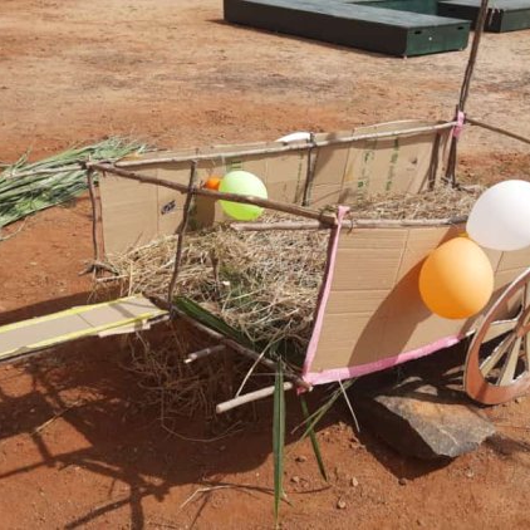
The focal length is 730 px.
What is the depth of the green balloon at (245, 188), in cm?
429.7
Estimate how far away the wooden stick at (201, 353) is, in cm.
329.5
